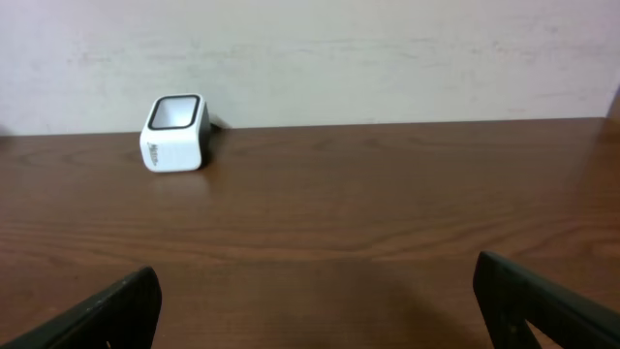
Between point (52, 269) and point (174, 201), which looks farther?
point (174, 201)

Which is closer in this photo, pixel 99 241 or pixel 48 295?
pixel 48 295

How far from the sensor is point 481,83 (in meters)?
0.554

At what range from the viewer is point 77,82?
1.895 feet

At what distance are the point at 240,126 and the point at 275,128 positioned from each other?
0.227 feet

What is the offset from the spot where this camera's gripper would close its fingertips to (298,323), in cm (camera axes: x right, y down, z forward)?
(-0.7, 9.0, 16.6)

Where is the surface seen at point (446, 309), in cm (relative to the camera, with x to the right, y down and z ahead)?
(11.8, 11.6, 26.4)

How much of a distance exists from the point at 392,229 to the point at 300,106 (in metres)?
0.319

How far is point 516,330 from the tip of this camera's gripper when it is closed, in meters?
0.056

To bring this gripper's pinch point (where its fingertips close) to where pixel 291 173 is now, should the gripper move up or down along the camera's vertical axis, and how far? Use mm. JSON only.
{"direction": "up", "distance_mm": 35}

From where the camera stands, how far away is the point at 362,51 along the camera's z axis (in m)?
0.532

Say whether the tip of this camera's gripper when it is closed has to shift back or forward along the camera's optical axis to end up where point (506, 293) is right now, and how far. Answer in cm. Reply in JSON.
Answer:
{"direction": "back", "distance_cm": 1.7}

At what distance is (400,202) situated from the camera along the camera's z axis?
39.4 cm

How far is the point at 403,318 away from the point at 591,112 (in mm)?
592

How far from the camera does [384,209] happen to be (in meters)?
0.382

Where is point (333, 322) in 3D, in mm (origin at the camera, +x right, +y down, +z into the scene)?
(22, 123, 259)

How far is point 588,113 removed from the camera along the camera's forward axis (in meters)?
0.576

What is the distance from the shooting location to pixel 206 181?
455mm

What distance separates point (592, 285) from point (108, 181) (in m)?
0.590

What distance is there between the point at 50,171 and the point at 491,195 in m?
0.655

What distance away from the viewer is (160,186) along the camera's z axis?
450mm

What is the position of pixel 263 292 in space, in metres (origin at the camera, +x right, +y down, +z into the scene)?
(-0.040, 0.109, 0.288)

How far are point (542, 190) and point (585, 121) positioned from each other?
0.298 metres

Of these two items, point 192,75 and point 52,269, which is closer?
point 52,269

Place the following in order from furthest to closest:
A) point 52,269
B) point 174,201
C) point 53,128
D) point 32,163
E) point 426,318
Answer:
point 53,128 → point 32,163 → point 174,201 → point 52,269 → point 426,318

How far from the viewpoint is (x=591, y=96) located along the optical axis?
22.04 inches

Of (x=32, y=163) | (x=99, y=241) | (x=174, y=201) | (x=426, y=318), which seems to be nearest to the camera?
(x=426, y=318)
